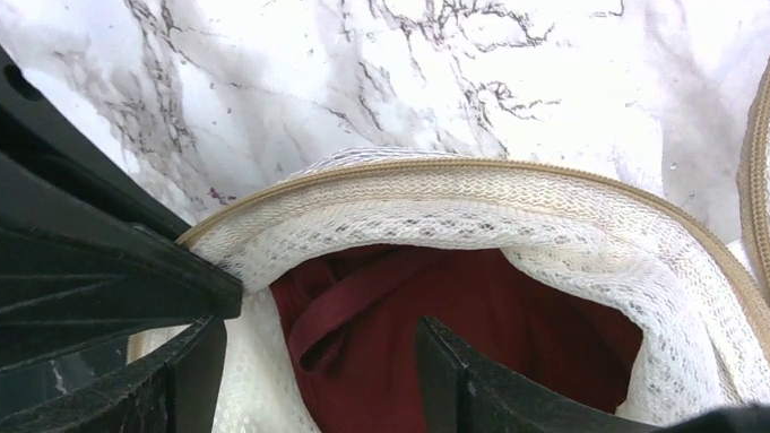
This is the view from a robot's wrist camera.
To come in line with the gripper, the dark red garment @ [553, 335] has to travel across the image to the left.
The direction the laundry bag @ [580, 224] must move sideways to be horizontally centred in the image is left.
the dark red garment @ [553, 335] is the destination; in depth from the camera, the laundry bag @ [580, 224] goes farther
